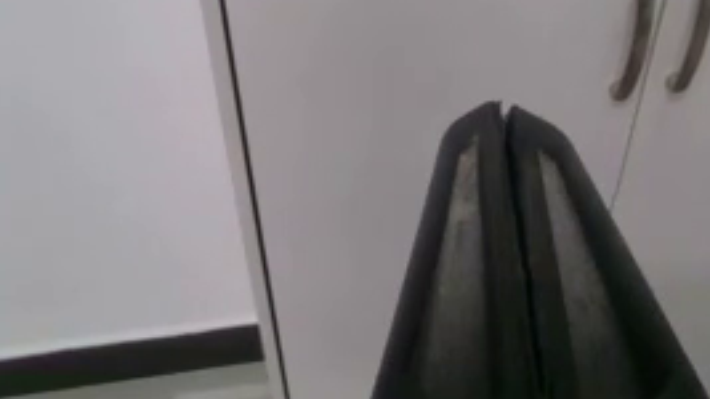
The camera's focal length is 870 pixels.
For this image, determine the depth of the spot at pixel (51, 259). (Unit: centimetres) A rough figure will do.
106 centimetres
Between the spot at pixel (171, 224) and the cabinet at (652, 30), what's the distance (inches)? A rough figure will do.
26 inches
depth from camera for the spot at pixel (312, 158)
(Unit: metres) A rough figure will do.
0.60 metres
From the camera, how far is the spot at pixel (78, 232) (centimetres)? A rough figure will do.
104 centimetres
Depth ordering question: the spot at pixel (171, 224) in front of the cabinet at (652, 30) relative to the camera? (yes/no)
no
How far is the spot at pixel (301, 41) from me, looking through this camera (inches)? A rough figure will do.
21 inches
